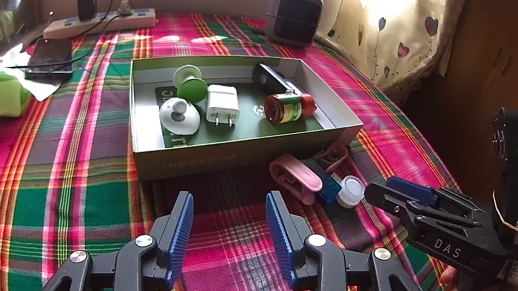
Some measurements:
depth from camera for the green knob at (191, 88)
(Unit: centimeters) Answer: Looks like 22.9 centimeters.
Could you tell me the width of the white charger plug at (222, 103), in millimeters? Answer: About 32 millimeters, judging by the image.
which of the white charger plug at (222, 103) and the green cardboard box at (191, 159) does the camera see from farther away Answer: The white charger plug is further.
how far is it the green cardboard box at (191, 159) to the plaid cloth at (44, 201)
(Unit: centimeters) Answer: Estimated: 13.2 centimeters.
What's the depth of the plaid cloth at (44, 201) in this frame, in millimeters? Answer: Approximately 135 millimeters.
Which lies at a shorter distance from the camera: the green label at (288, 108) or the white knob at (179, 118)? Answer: Should be the white knob.
